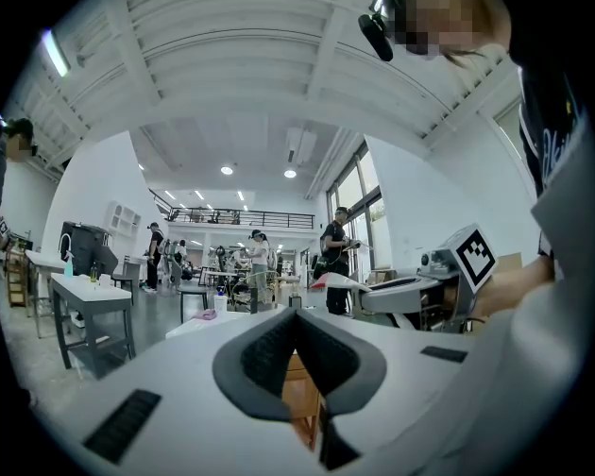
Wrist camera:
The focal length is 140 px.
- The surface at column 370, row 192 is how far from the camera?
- Around 3.30 metres.
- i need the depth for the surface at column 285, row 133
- Around 4.44 metres.
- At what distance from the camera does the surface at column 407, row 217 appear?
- Around 2.09 metres.
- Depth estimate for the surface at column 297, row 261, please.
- Around 6.83 metres.
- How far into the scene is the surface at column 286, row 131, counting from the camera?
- Around 4.35 metres.
